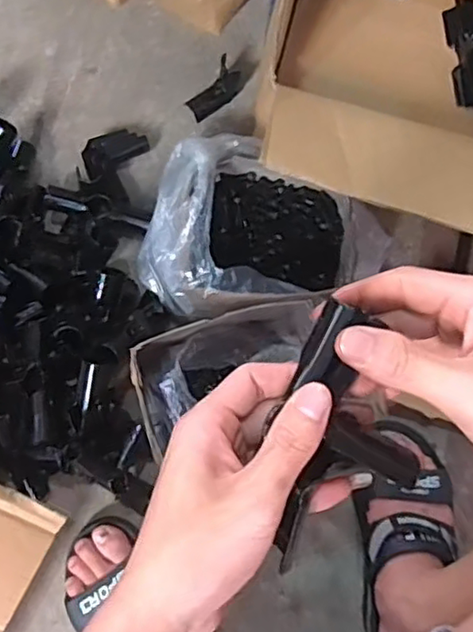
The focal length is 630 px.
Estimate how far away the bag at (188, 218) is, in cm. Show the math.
Edge pixels: (141, 242), (391, 241)
True size ≈ 28.4 cm
Apparent size = sqrt((391 - 141)^2 + (242 - 241)^2) = 250 px
Distance = focal length * true size / apparent size = 630 * 28.4 / 250 = 71.6 cm
